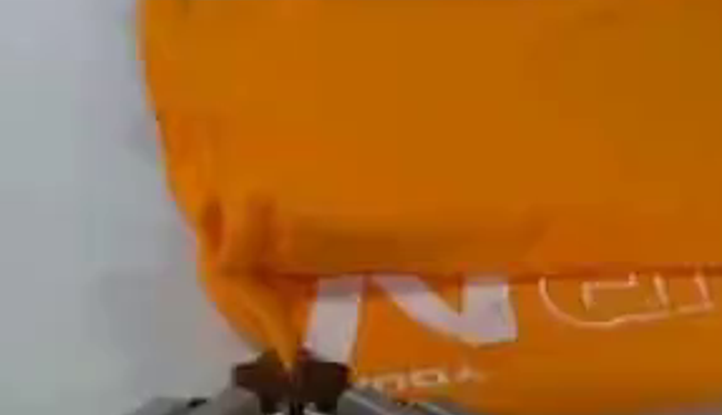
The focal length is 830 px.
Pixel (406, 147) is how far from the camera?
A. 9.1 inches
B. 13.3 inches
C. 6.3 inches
B
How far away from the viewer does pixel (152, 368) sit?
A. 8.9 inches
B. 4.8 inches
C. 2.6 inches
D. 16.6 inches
A
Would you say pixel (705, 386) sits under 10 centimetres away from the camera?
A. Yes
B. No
B
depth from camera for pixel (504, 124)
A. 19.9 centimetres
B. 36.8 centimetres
B
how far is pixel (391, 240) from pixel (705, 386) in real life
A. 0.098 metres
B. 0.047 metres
A
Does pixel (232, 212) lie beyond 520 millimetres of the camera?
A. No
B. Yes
A
